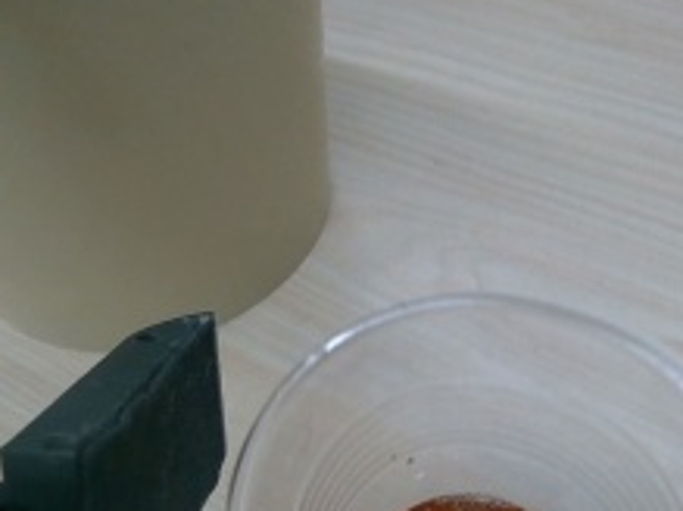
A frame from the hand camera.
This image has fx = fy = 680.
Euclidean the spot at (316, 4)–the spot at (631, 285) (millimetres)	136
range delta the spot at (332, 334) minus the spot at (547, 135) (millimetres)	-55
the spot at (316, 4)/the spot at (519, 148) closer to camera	spot at (316, 4)
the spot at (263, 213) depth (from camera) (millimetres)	215
